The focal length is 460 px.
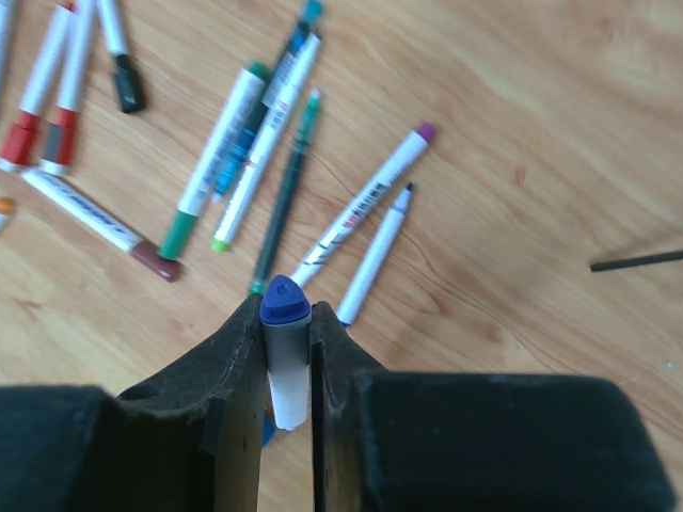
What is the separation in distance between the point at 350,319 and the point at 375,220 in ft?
0.183

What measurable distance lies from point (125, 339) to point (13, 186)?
127 millimetres

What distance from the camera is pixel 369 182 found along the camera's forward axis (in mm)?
240

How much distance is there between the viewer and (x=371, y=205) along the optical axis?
244 mm

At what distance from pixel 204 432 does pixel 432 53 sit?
0.760 ft

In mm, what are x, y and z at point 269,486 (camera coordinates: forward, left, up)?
(278, 44, -142)

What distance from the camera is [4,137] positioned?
28.2cm

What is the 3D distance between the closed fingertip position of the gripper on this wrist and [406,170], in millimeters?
127

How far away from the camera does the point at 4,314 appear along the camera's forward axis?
0.296m

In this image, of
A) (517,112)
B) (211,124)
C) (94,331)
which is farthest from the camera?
(94,331)

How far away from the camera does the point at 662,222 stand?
0.759ft

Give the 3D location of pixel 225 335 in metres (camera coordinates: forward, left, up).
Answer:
(0.106, 0.027, -0.019)

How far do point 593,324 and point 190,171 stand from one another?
234mm

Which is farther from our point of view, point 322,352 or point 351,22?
point 351,22

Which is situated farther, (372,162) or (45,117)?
(45,117)

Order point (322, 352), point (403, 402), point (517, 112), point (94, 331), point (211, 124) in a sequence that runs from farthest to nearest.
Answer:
1. point (94, 331)
2. point (211, 124)
3. point (517, 112)
4. point (322, 352)
5. point (403, 402)

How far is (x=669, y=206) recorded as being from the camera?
0.755 ft

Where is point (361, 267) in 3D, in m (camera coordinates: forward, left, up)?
(0.255, -0.010, -0.006)

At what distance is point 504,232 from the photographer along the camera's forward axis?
0.795 ft

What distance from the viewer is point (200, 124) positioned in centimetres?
26.1

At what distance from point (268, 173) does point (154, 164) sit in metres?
0.073

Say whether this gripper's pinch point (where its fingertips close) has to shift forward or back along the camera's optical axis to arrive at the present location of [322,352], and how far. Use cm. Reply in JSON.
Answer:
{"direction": "back", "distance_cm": 5.3}

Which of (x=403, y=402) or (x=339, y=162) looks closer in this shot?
(x=403, y=402)

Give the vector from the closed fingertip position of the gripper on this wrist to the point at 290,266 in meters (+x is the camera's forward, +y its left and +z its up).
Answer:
(0.113, 0.012, 0.011)

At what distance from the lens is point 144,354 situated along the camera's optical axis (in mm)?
282

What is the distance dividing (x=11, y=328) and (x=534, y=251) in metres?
0.333

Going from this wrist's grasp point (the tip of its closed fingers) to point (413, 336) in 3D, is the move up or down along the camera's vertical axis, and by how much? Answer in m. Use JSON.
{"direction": "down", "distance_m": 0.027}
